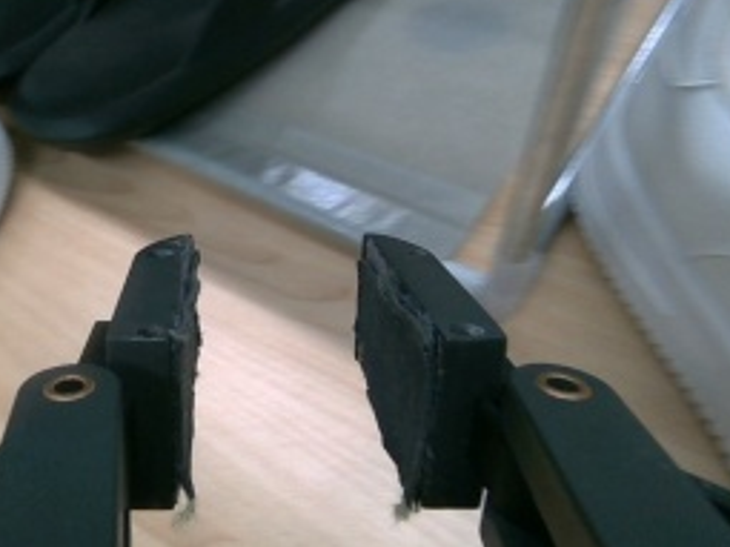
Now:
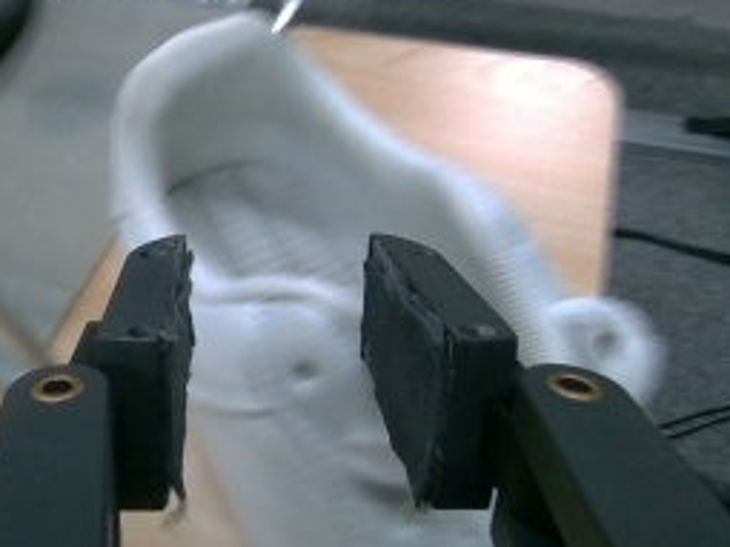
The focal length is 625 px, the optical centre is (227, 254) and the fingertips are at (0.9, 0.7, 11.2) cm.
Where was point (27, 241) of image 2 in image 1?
[427, 145]
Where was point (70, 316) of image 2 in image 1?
[485, 219]
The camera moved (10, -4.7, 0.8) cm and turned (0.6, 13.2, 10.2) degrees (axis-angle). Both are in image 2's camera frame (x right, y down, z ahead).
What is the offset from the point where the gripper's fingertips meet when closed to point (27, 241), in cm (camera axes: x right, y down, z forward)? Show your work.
Match in image 1: (427, 145)
Lens distortion: small
With the camera's turn undone = (427, 145) rotated by (-0.6, -13.2, -10.2) degrees = (257, 136)
Disparity in x = 257 − 27 = 230 px
Pixels from centre = 257 − 227 = 30 px
Depth = (focal length × move right − pixels from centre × move ahead) / disparity = (625 × 10 − 30 × 0.8) / 230 = (6250 − 24) / 230 = 6226 / 230 = 27.1 cm
Right of the camera = (x − centre x) × depth / focal length = (27 − 227) × 27.1 / 625 = -8.7 cm
Down from the camera = (y − centre y) × depth / focal length = (241 − 254) × 27.1 / 625 = -0.6 cm
Offset = (right, down, depth) − fingertips = (-8.7, -0.6, 27.1) − (0.9, 0.7, 11.2) = (-9.6, -1.3, 15.9) cm
Between the fingers? no
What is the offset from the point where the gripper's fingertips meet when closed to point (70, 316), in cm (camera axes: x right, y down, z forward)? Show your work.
Match in image 1: (485, 219)
Lens distortion: small
With the camera's turn undone = (485, 219) rotated by (-0.6, -13.2, -10.2) degrees = (320, 198)
Disparity in x = 320 − 70 = 250 px
Pixels from centre = 320 − 227 = 93 px
Depth = (focal length × move right − pixels from centre × move ahead) / disparity = (625 × 10 − 93 × 0.8) / 250 = (6250 − 74.4) / 250 = 6175.6 / 250 = 24.7 cm
Right of the camera = (x − centre x) × depth / focal length = (70 − 227) × 24.7 / 625 = -6.2 cm
Down from the camera = (y − centre y) × depth / focal length = (316 − 254) × 24.7 / 625 = 2.5 cm
Offset = (right, down, depth) − fingertips = (-6.2, 2.5, 24.7) − (0.9, 0.7, 11.2) = (-7.1, 1.8, 13.5) cm
Between the fingers? no
